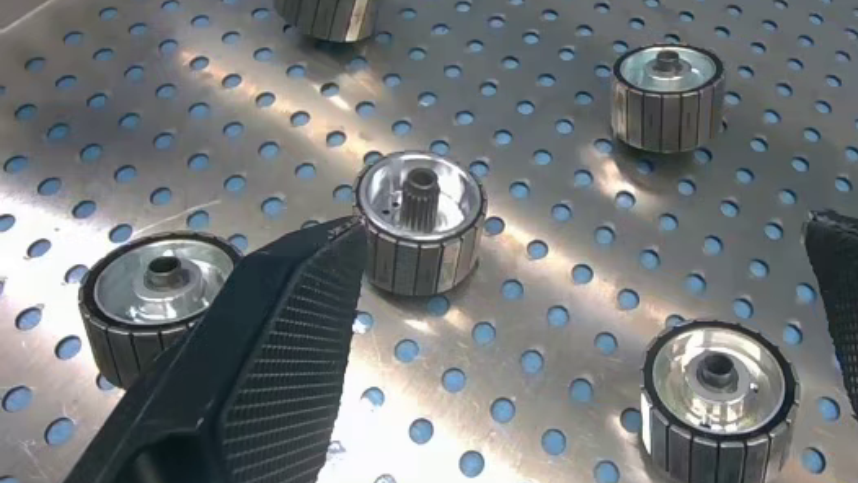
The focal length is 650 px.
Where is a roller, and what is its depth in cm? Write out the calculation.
Pixel: (716, 400)
Endpoints: (640, 400), (792, 415)
Span in pixels = √((792 − 640)² + (415 − 400)²) = 153 px
True span ≈ 3.7 cm
Depth = focal length × true span ÷ span in pixels = 650 × 3.7 ÷ 153 = 15.7 cm
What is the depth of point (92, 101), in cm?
22.9
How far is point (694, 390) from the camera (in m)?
0.17
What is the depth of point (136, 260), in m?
0.17
